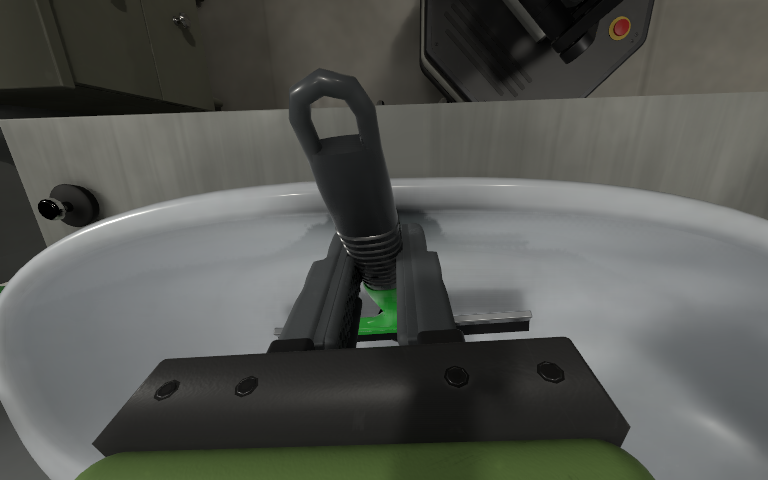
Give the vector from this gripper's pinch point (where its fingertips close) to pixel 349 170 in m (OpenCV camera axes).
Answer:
(-0.007, -0.023, -0.077)

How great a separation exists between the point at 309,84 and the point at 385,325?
20.7cm

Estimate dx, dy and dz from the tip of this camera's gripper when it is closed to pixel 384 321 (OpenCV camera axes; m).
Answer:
(0.002, 0.060, 0.081)

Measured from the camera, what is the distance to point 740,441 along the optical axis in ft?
0.64

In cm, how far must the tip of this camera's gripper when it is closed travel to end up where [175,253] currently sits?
15.1

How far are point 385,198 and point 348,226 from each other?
0.02m

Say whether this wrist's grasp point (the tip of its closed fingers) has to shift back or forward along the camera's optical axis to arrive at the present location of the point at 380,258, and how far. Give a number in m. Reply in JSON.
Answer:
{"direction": "back", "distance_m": 0.035}

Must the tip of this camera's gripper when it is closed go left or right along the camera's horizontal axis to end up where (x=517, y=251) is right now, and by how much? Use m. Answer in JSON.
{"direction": "right", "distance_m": 0.110}

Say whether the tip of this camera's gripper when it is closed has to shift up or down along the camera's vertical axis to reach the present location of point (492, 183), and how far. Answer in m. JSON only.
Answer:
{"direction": "up", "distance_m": 0.031}

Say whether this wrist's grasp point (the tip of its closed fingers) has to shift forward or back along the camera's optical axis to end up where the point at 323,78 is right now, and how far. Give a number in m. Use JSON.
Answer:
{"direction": "back", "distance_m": 0.096}

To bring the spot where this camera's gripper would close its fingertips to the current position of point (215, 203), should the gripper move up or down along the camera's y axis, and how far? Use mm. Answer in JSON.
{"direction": "up", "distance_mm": 23}

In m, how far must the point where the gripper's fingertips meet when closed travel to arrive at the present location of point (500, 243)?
0.12

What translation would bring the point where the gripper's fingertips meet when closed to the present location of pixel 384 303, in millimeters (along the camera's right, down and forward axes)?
(2, 34, 27)

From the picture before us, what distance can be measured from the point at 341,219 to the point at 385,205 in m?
0.01

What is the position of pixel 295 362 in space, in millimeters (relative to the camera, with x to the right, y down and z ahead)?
(-20, 27, 65)

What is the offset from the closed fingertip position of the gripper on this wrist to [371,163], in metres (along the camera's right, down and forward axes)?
(-0.002, -0.025, -0.078)

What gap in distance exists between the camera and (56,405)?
7.94 inches

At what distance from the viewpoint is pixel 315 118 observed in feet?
0.83

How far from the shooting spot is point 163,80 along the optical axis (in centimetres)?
68.7

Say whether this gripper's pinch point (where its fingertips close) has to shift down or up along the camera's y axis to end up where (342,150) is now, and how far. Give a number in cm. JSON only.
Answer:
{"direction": "up", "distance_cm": 2.7}
